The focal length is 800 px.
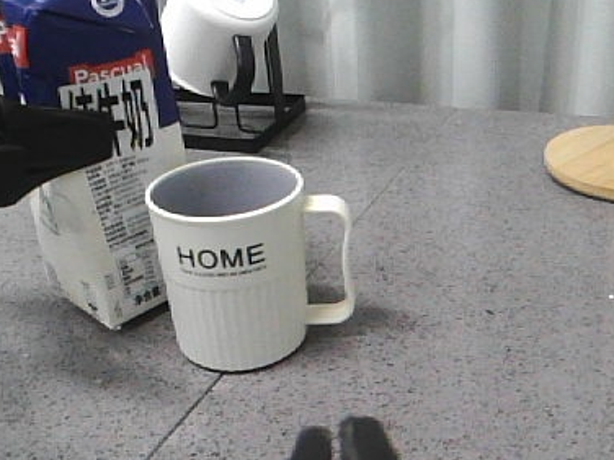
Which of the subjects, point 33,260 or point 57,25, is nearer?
point 57,25

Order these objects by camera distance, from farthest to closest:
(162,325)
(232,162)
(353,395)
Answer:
1. (162,325)
2. (232,162)
3. (353,395)

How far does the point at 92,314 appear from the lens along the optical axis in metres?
0.487

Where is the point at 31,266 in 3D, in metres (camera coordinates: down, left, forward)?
(0.026, 0.191, 0.565)

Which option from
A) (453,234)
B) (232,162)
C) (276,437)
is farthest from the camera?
(453,234)

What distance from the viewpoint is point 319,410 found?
0.406 meters

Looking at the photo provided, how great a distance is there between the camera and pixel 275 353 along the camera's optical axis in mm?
437

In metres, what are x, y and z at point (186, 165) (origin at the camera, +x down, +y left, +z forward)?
(-0.035, 0.065, 0.442)

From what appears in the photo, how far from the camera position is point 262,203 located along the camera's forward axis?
0.449 metres

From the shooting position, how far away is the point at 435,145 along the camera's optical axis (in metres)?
0.720

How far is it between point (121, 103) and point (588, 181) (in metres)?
0.353

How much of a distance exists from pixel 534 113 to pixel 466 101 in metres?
0.078

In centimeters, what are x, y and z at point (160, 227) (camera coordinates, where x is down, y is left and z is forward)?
(-0.1, 7.3, 40.6)

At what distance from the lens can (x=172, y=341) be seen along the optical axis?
0.469m

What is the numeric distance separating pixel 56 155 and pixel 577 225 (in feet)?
1.169

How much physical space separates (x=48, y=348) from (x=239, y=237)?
15.5 cm

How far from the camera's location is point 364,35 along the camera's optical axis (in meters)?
0.825

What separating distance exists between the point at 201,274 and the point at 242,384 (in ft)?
0.218

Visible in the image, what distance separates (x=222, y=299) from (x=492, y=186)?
30.0 cm

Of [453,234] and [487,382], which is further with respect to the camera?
[453,234]

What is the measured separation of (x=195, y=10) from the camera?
64.9 cm

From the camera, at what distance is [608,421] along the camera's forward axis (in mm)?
383

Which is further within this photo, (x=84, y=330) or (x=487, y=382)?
(x=84, y=330)
